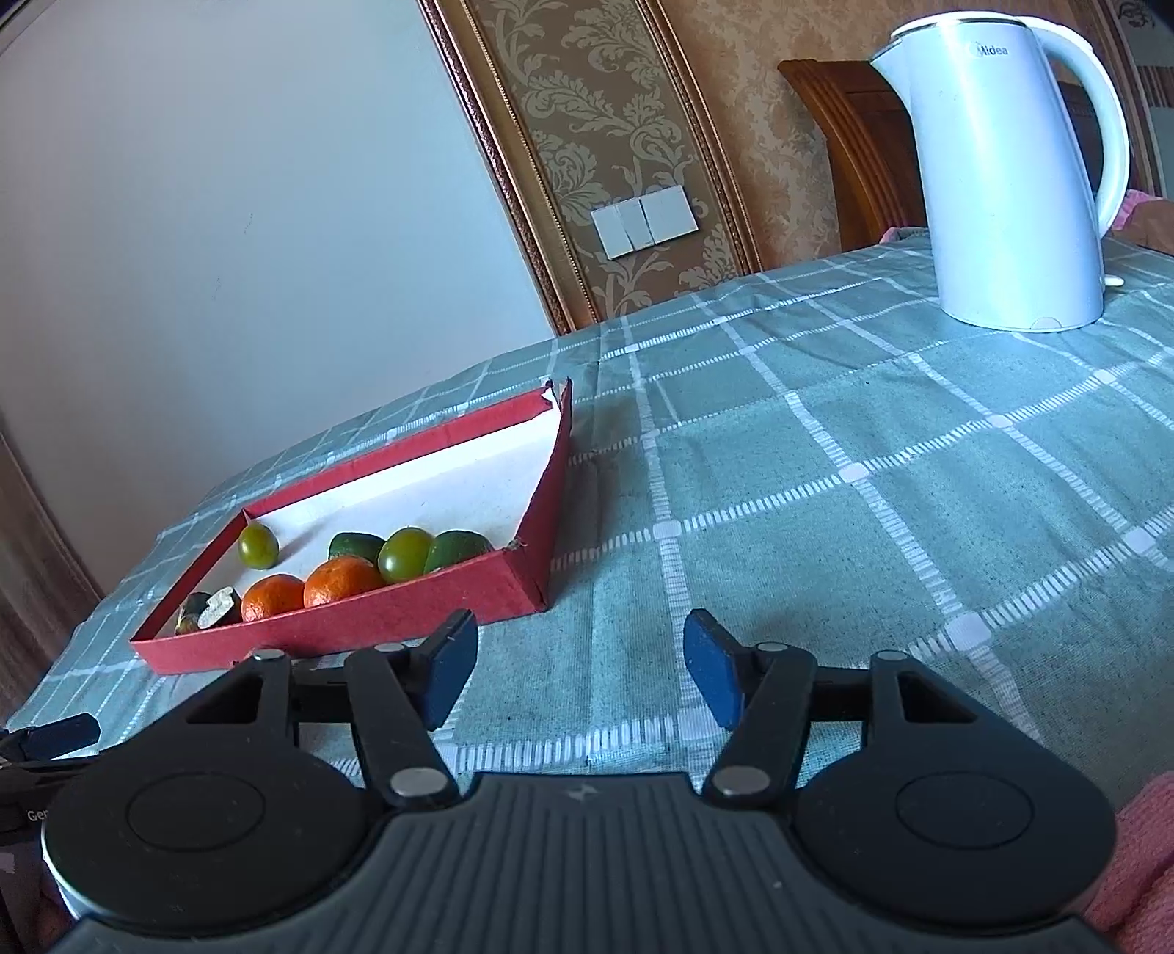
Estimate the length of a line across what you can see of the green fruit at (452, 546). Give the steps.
Physical size ≈ 2.7 cm
Edges: (427, 556), (483, 536)
Size in the image = sqrt((483 - 427)^2 + (556 - 536)^2) = 59 px
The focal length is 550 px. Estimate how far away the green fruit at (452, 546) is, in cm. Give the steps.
Distance from the camera = focal length * physical size / size in the image = 550 * 2.7 / 59 = 25.2 cm
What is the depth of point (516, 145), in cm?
76.0
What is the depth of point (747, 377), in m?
0.370
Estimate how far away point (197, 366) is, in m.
0.849
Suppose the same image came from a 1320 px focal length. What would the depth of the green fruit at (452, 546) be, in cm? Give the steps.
Distance from the camera = focal length * physical size / size in the image = 1320 * 2.7 / 59 = 60.4 cm
